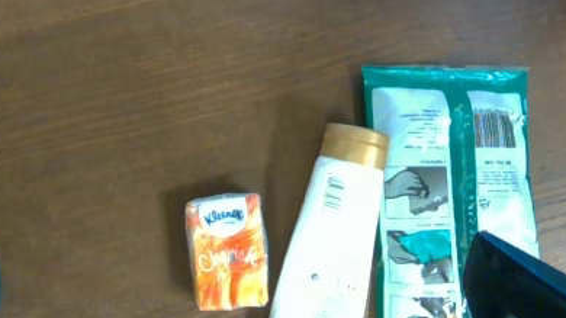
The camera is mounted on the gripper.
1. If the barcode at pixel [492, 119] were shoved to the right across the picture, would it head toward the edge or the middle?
The edge
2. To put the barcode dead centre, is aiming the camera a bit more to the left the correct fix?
No
